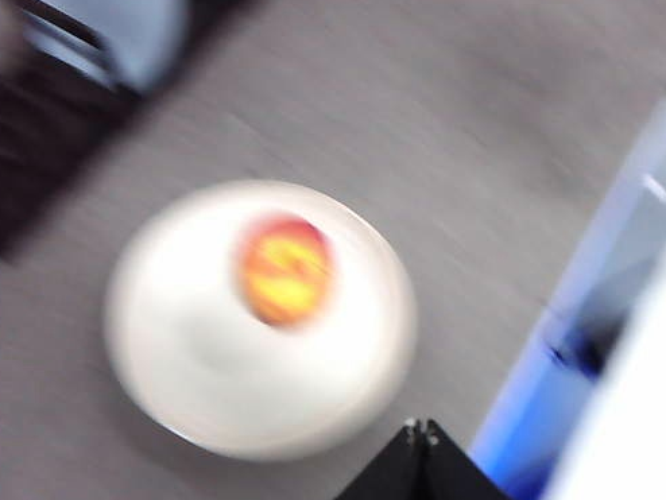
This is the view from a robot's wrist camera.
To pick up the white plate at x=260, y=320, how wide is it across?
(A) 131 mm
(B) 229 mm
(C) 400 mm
B
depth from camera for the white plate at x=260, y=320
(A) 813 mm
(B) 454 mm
B
